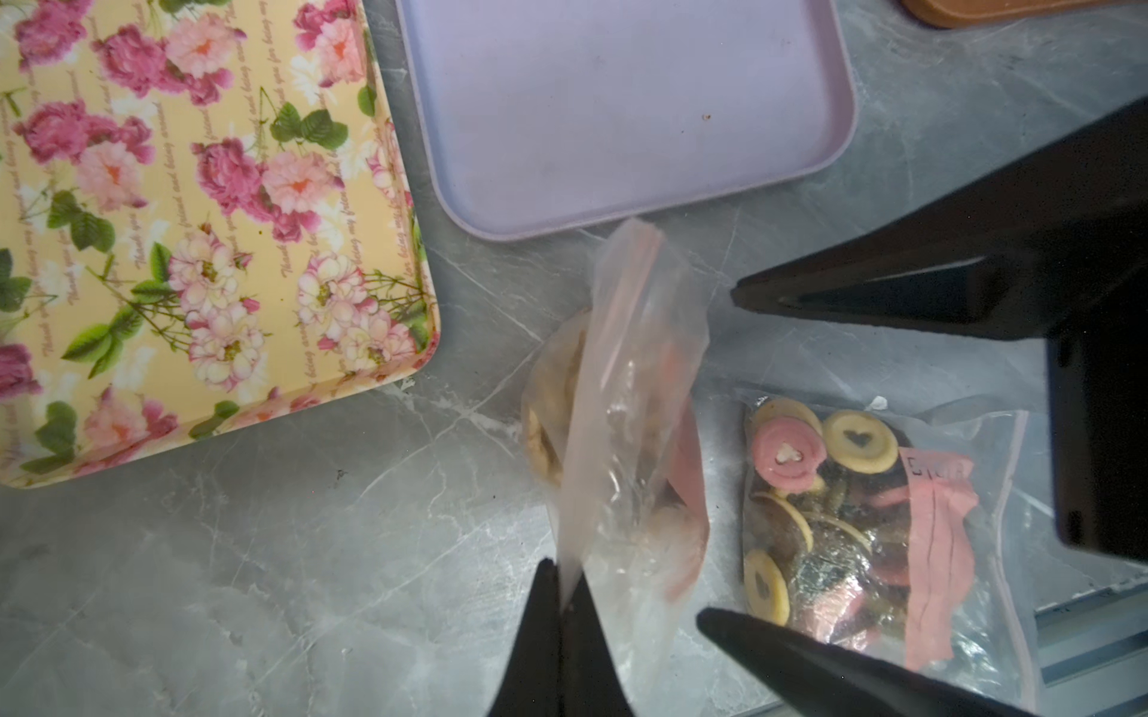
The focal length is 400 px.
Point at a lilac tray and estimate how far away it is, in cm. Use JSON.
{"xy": [595, 110], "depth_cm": 21.2}
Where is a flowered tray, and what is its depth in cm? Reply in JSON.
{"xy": [217, 292], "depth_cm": 19.8}
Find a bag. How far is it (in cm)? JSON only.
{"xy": [875, 544], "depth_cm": 17.5}
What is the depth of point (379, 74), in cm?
19.4
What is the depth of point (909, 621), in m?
0.174
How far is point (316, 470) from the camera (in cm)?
20.1
